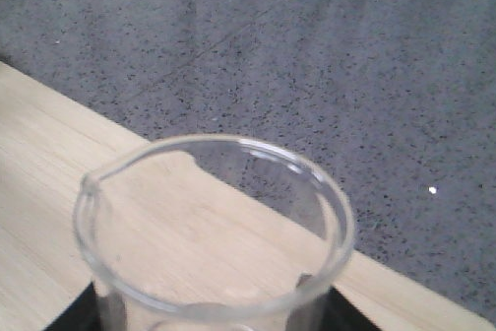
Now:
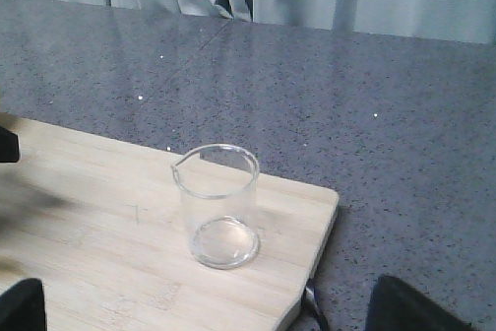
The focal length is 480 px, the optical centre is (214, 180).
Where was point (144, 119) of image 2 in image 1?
[175, 92]
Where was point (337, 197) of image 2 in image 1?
out of view
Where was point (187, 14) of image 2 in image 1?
out of view
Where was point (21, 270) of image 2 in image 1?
out of view
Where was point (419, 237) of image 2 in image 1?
out of view
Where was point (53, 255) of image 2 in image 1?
out of view
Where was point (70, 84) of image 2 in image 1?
[92, 20]
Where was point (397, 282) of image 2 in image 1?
on the gripper
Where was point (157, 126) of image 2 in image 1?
[192, 107]
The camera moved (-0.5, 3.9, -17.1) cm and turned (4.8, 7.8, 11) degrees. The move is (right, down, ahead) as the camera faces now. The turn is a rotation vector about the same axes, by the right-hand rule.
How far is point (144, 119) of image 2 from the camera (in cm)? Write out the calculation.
Same point in image 1: (175, 92)
Lens distortion: small
Corrected for the turn = (175, 92) rotated by (-4.8, -7.8, -11) degrees = (97, 147)
Disparity in x = 97 - 144 = -47 px
Pixels from centre = 97 - 214 = -117 px
Depth = (focal length · move right - pixels from centre · move ahead) / disparity = (480 · (-0.5) - (-117) · (-17.1)) / (-47) = (-240 - 2000.7) / (-47) = -2240.7 / (-47) = 47.7 cm
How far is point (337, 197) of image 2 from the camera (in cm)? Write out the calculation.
Same point in image 1: out of view, so can't triangulate
Estimated depth ≈ 33.5 cm
